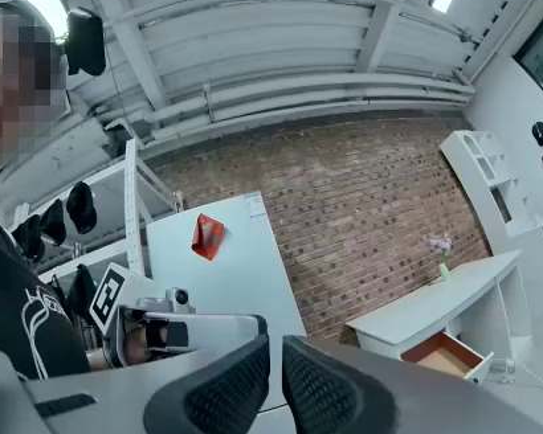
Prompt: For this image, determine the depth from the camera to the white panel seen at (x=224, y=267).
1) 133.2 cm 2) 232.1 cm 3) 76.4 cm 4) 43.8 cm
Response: 3

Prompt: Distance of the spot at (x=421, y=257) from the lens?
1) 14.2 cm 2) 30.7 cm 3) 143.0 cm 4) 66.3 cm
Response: 3

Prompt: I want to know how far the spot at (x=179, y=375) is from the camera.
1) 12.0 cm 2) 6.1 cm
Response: 2

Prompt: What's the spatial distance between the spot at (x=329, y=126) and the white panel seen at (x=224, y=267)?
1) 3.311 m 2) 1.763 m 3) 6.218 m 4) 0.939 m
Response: 2

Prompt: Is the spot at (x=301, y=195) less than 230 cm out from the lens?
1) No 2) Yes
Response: 2

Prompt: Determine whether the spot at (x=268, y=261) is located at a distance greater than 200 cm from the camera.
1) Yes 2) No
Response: 2

